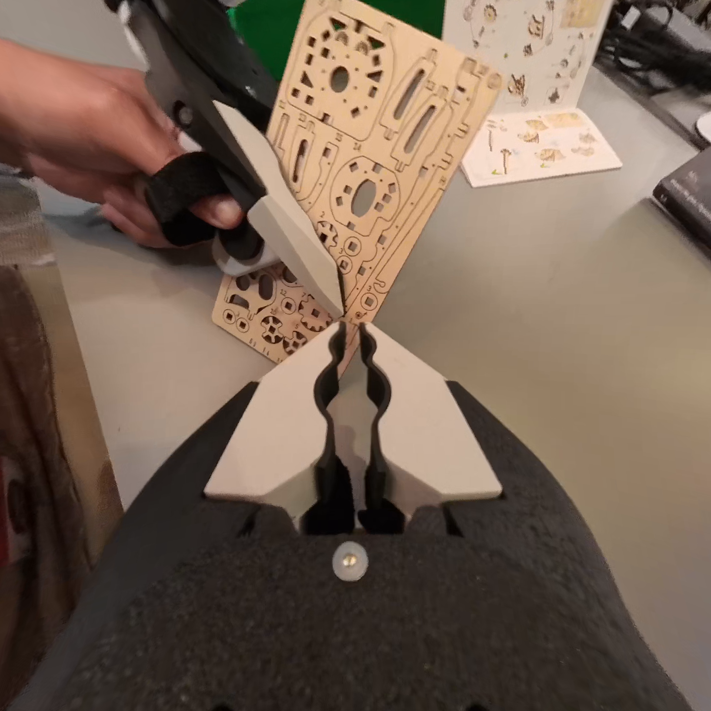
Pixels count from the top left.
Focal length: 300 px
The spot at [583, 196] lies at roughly 27.1 cm from the camera.
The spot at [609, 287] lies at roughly 23.4 cm from the camera.
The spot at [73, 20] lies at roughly 28.9 cm from the camera.
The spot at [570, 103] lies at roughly 31.4 cm from the camera.
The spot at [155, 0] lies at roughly 10.9 cm from the camera.
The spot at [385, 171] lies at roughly 13.6 cm from the camera.
